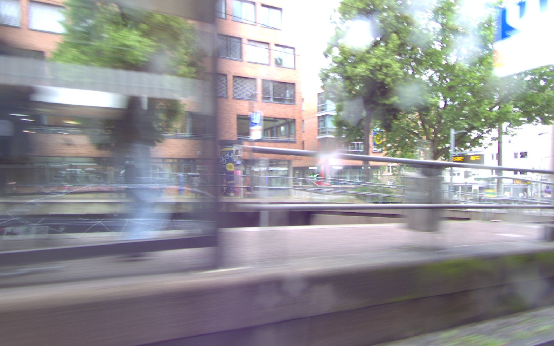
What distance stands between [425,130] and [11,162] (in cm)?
3551

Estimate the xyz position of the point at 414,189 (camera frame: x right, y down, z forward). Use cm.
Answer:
(145, 17, 371)

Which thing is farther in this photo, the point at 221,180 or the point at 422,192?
the point at 422,192

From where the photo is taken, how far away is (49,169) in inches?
82.9

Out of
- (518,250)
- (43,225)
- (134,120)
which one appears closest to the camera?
(43,225)

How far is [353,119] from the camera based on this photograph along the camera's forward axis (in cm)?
2407

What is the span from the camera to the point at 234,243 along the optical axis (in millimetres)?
4118

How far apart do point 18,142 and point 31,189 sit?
1.05ft

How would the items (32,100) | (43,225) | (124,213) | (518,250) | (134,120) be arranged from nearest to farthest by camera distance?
(32,100)
(43,225)
(134,120)
(124,213)
(518,250)

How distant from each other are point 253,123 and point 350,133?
12936 millimetres

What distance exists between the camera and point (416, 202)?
12.0ft

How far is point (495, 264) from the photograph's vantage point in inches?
146

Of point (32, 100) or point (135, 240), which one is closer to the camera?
point (32, 100)

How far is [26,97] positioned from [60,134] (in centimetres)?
36

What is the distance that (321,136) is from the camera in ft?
168

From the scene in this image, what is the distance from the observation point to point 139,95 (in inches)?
89.3

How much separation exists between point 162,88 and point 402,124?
3272cm

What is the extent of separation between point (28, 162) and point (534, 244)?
5.64 meters

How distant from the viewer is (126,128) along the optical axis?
2.67 metres

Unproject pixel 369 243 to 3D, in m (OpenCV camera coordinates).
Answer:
(1.17, 0.86, 4.41)

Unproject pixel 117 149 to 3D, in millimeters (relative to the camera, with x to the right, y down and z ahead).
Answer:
(-1319, -190, 2805)

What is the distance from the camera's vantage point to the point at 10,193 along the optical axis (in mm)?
2196

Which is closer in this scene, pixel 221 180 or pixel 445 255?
pixel 221 180
